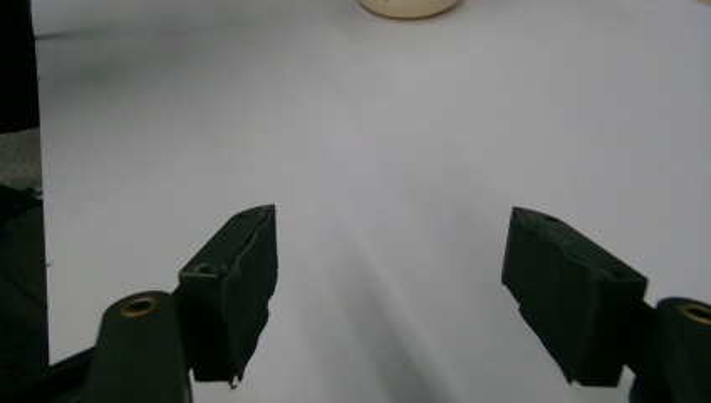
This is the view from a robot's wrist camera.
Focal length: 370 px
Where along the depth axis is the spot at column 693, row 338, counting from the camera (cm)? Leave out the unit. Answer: 5.8
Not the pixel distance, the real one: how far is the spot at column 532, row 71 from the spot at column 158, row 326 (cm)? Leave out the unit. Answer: 28.0
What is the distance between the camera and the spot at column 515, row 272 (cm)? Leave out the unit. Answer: 9.7
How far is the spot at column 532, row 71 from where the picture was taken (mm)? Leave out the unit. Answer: 260
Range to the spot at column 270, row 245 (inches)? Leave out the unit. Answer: 3.7
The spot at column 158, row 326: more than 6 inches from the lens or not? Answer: No.
